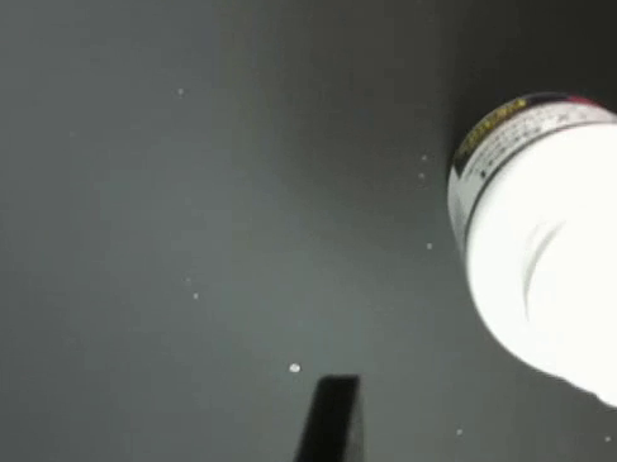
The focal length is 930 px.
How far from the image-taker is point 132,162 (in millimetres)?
270

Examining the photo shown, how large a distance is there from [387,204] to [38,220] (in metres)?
0.098

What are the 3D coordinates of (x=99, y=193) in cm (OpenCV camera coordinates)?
(-5.8, -1.0, 27.3)

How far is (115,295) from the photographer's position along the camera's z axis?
281 mm

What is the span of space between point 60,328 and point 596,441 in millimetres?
167

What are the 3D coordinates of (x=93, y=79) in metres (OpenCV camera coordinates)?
(-0.057, -0.040, 0.265)

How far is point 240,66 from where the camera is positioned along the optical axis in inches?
10.28

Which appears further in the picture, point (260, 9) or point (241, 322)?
point (241, 322)

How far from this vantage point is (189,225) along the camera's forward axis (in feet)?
0.898

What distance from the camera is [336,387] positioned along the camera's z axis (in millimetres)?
146

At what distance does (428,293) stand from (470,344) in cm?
2.1

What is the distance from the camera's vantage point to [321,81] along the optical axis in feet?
0.854

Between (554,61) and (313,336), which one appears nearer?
(554,61)

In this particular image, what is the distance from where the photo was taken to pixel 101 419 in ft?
0.956

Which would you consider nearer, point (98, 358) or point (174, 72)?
point (174, 72)

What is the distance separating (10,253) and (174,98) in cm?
6.6

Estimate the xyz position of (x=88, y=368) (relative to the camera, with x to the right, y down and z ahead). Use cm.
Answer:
(-6.5, 4.2, 28.7)

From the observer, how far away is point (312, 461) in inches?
4.93

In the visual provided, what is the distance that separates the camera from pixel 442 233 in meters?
0.269

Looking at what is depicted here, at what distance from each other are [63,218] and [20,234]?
0.044 feet
